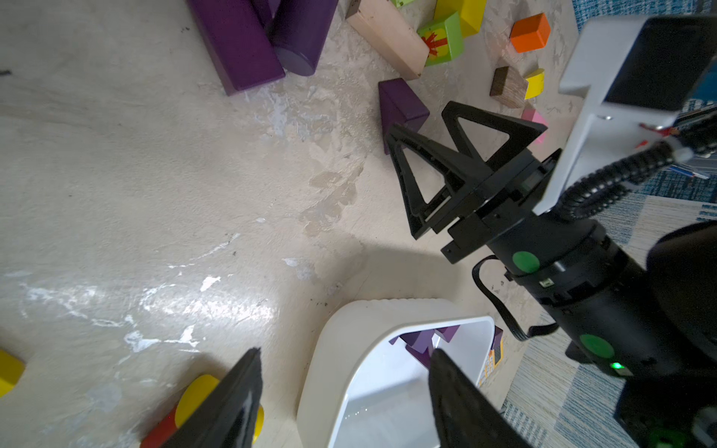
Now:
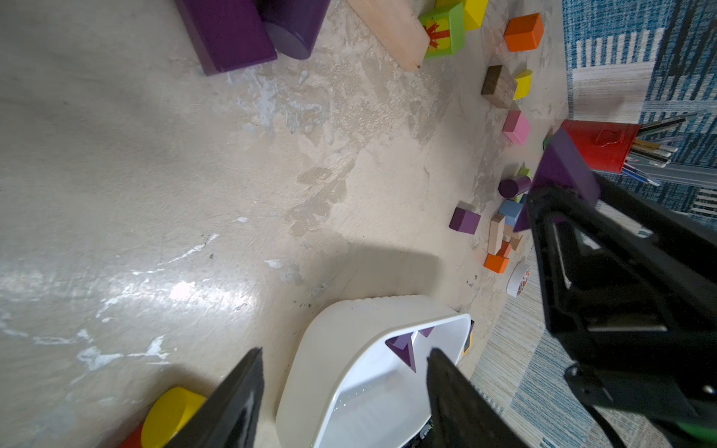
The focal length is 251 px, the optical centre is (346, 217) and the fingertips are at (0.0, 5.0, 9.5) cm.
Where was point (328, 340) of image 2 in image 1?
[342, 337]
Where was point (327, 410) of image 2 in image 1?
[340, 409]
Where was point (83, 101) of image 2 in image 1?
[132, 122]
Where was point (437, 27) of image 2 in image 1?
[435, 36]
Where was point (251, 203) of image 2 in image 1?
[268, 205]
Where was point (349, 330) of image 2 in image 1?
[362, 327]
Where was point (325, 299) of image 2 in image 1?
[341, 298]
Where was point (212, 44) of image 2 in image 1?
[231, 69]
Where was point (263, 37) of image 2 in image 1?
[273, 60]
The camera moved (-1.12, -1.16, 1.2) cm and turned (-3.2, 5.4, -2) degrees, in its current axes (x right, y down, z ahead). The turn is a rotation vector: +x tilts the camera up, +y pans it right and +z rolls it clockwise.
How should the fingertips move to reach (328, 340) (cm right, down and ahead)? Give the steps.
Match in image 1: (342, 337)
Lens distortion: small
With the camera's turn undone = (342, 337) rotated by (3.2, -5.4, 2) degrees = (315, 320)
Disparity in y = 320 - 340 = -20 px
Pixels from centre = 320 - 217 = 103 px
Depth = (focal length * move down - pixels from centre * move ahead) / disparity = (251 * (-1.16) - 103 * 1.2) / (-20) = (-291.16 - 123.6) / (-20) = -414.76 / (-20) = 20.7 cm
Right of the camera ≈ -1.5 cm
Down from the camera ≈ 9.6 cm
From the fingertips = (right, down, depth) - fingertips = (-1.5, 9.6, 20.7) - (0.0, 5.0, 9.5) = (-1.5, 4.6, 11.2) cm
Between the fingers? no
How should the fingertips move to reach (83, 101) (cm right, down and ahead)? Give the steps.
Match in image 1: (132, 122)
Lens distortion: small
With the camera's turn undone = (132, 122) rotated by (3.2, -5.4, 2) degrees = (85, 87)
Disparity in y = 87 - 101 = -14 px
Pixels from centre = 87 - 217 = -130 px
Depth = (focal length * move down - pixels from centre * move ahead) / disparity = (251 * (-1.16) - (-130) * 1.2) / (-14) = (-291.16 - (-156)) / (-14) = -135.16 / (-14) = 9.7 cm
Right of the camera ≈ -10.2 cm
Down from the camera ≈ -4.2 cm
From the fingertips = (right, down, depth) - fingertips = (-10.2, -4.2, 9.7) - (0.0, 5.0, 9.5) = (-10.2, -9.2, 0.2) cm
Between the fingers? no
